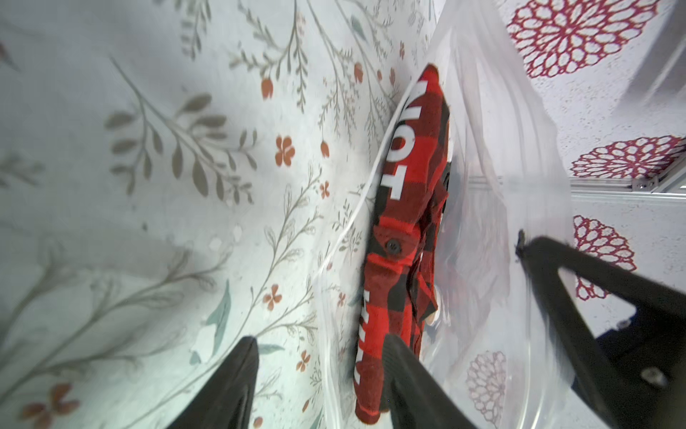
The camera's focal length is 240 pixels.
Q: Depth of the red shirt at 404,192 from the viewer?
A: 0.194 meters.
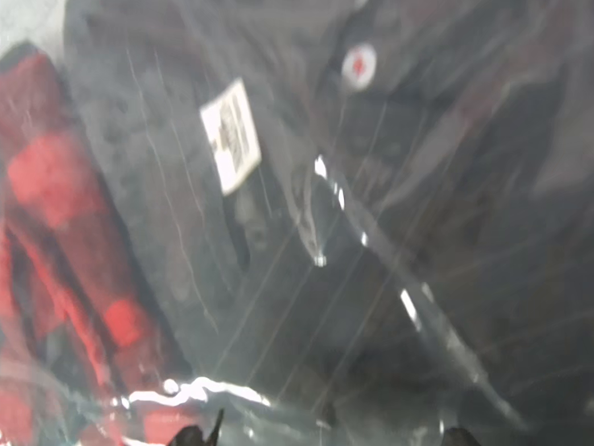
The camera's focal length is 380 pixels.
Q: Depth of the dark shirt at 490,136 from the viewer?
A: 0.121 meters.
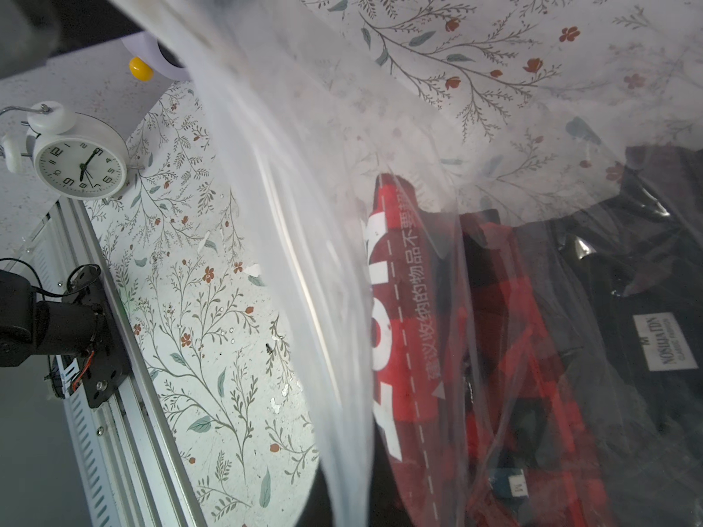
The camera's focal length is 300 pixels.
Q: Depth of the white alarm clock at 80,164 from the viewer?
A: 0.436 meters.
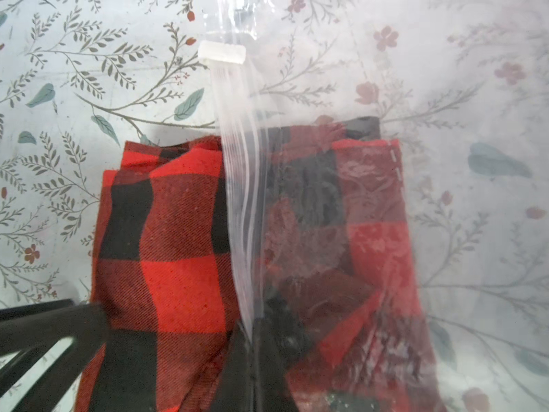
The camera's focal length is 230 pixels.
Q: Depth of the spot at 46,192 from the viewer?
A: 0.174 meters.
